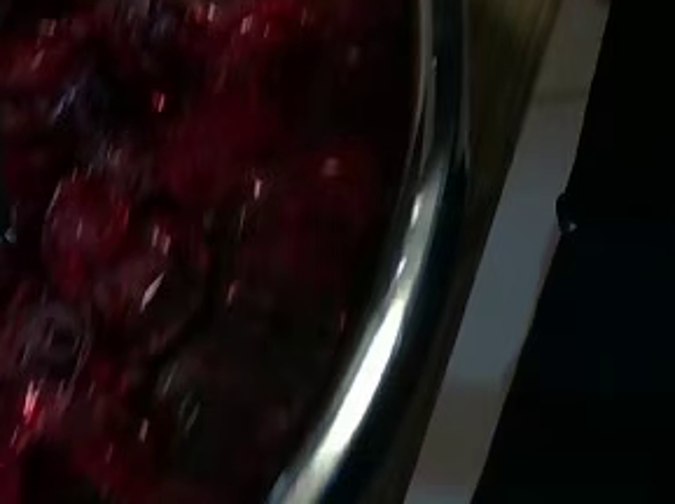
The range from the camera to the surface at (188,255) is 13.9 centimetres.
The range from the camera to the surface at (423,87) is 10.7 centimetres.
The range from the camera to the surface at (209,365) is 14.0 centimetres.
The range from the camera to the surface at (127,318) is 13.8 centimetres.
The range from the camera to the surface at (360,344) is 10.0 centimetres.
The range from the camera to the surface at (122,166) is 13.9 centimetres.
